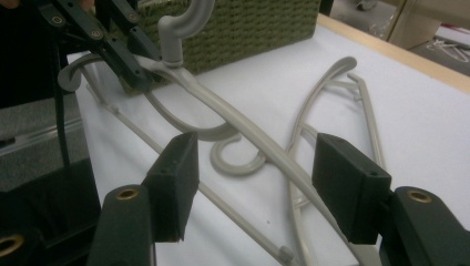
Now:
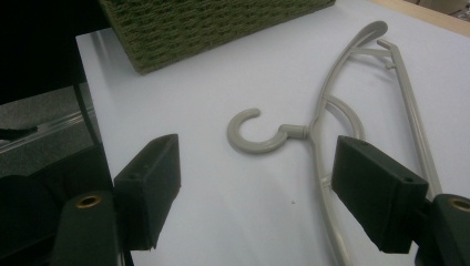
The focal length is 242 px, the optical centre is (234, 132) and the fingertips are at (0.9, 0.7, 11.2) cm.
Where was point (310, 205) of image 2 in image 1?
[283, 225]
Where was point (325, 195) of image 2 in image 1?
[296, 215]
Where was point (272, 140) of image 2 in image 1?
[251, 163]
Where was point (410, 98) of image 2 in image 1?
[373, 126]
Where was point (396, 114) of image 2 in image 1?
[361, 142]
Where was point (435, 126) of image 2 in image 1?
[394, 153]
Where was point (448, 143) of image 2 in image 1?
[404, 168]
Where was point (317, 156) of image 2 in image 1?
[291, 180]
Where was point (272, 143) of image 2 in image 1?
[251, 166]
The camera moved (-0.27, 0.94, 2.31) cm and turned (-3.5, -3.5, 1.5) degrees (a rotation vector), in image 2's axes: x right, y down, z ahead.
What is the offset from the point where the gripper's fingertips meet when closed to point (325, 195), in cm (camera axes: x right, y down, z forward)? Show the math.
In image 1: (296, 215)
Lens distortion: small
With the camera's turn undone = (296, 215) rotated by (3.5, 3.5, -1.5) degrees = (313, 198)
Parallax in x = 313 - 325 = -12 px
Pixels from centre = 313 - 234 = 79 px
Depth = (focal length * move right - pixels from centre * move ahead) / parallax = (242 * (-0.27) - 79 * 2.31) / (-12) = (-65.34 - 182.49) / (-12) = -247.83 / (-12) = 20.7 cm
Right of the camera = (x - centre x) * depth / focal length = (325 - 234) * 20.7 / 242 = 7.8 cm
Down from the camera = (y - centre y) * depth / focal length = (195 - 132) * 20.7 / 242 = 5.4 cm
Offset = (right, down, depth) - fingertips = (7.8, 5.4, 20.7) - (0.9, 0.7, 11.2) = (6.9, 4.7, 9.5) cm
Would closing now pinch that exact spot? no
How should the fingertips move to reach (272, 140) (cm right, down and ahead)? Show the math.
In image 1: (251, 163)
Lens distortion: small
With the camera's turn undone = (251, 163) rotated by (3.5, 3.5, -1.5) degrees = (266, 148)
Parallax in y = 148 - 140 = 8 px, too small to triangulate
Depth by eye: about 24.2 cm
Right of the camera = (x - centre x) * depth / focal length = (272 - 234) * 24.2 / 242 = 3.8 cm
Down from the camera = (y - centre y) * depth / focal length = (140 - 132) * 24.2 / 242 = 0.8 cm
Offset = (right, down, depth) - fingertips = (3.8, 0.8, 24.2) - (0.9, 0.7, 11.2) = (2.9, 0.1, 13.0) cm
Would closing now pinch that exact spot? no
